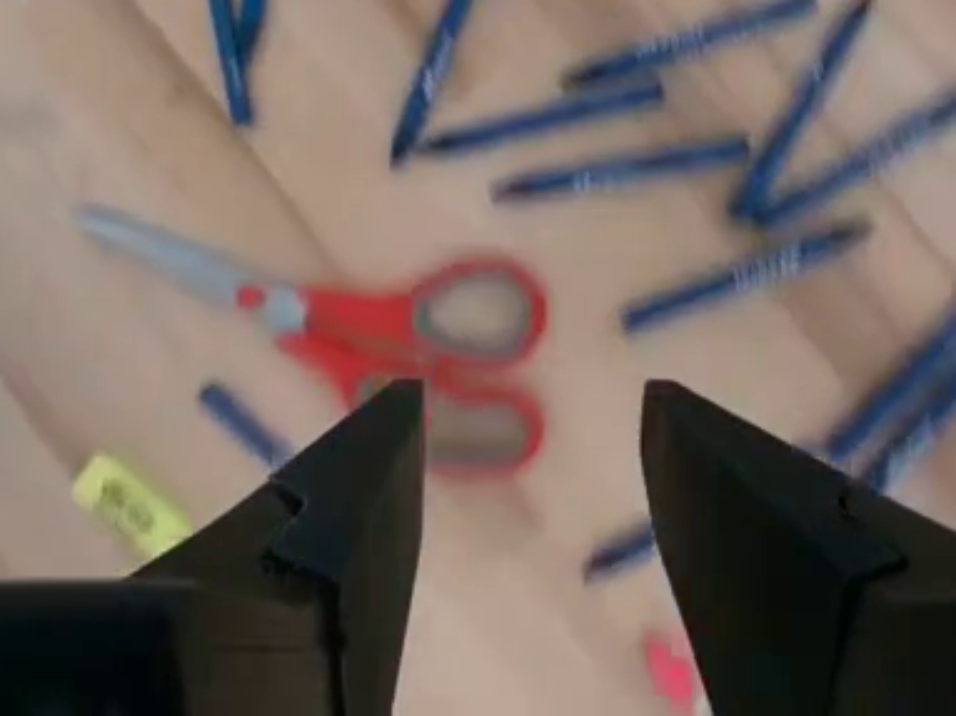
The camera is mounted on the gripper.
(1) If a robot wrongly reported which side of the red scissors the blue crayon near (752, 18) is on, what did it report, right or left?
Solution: left
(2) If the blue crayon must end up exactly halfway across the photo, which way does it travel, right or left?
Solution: left
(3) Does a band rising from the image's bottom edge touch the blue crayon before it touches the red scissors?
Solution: no
